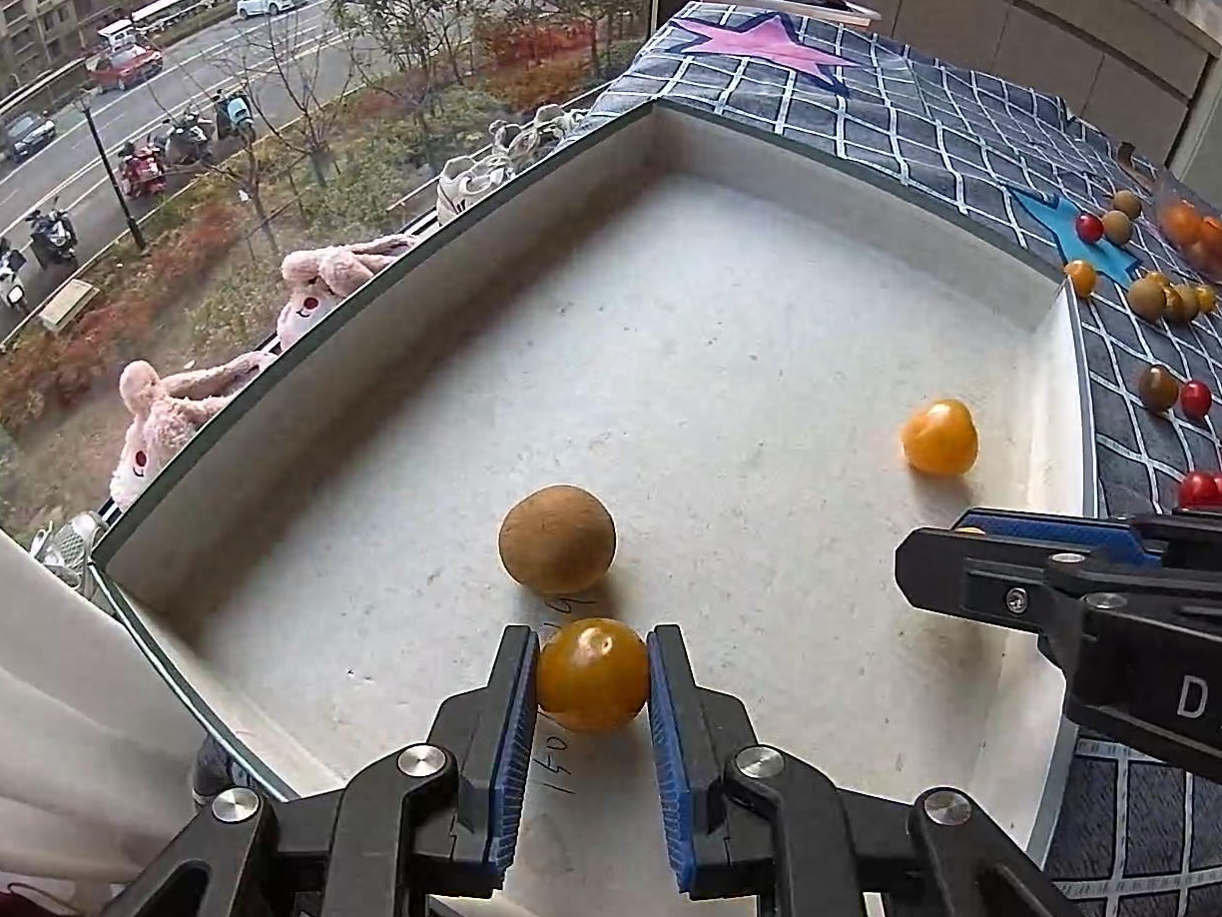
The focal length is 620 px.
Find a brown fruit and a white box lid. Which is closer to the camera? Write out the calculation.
Brown fruit: at (555, 538), depth ≈ 12.7 cm
White box lid: at (587, 353), depth ≈ 18.8 cm
Depths: 12.7 < 18.8
Answer: brown fruit
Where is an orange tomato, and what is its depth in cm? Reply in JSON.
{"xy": [939, 436], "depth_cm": 15.6}
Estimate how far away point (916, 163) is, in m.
0.301
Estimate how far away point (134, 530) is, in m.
0.123
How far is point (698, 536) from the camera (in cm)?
15.3
